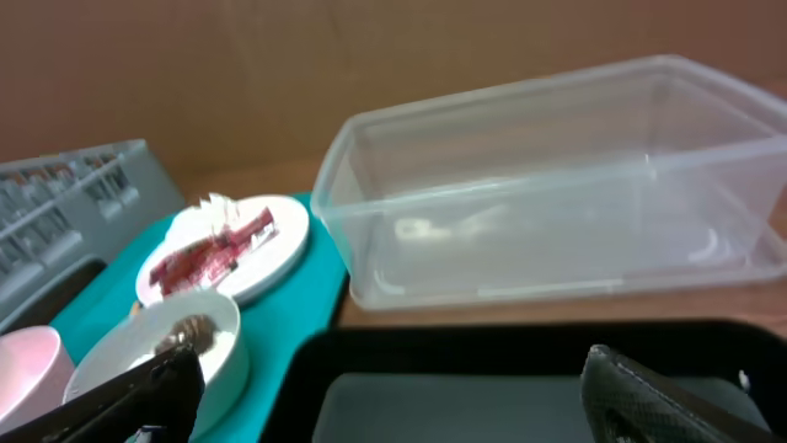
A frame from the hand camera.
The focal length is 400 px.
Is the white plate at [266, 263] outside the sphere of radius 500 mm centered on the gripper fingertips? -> no
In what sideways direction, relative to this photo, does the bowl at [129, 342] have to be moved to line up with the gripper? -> right
